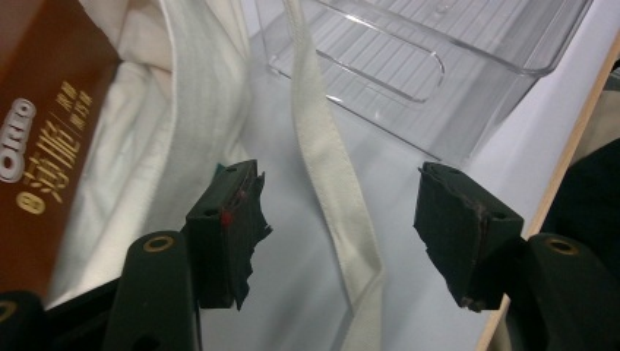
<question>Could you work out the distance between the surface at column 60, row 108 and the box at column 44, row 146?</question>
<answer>Roughly 2.5 cm in a straight line.</answer>
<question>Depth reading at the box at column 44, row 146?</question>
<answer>15.3 cm from the camera.</answer>
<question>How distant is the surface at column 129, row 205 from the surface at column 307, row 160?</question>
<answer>That's roughly 8.4 cm.</answer>
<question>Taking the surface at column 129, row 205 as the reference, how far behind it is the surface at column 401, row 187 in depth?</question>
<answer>The gap is 4.7 cm.</answer>
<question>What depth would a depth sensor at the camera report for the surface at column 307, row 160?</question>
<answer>16.5 cm.</answer>
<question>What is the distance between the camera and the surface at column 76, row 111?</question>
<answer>Its depth is about 17.7 cm.</answer>
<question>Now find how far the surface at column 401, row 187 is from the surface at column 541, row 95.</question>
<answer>Looks like 12.4 cm.</answer>
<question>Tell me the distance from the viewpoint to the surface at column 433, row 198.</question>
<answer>It's about 9.1 cm away.</answer>
